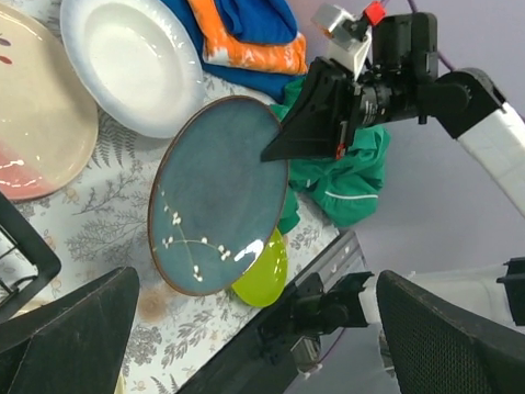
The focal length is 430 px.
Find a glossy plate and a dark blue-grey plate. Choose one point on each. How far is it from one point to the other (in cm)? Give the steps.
Glossy plate: pixel (260, 286), depth ≈ 67.2 cm
Dark blue-grey plate: pixel (216, 199), depth ≈ 47.4 cm
Difference in the image plane ≈ 13.5 cm
Depth difference = 67.2 - 47.4 = 19.8 cm
Distance = √(difference in the image plane² + depth difference²) = √(13.5² + 19.8²) = 24.0 cm
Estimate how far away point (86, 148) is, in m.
0.486
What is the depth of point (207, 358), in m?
0.577
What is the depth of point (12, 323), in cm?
9.2
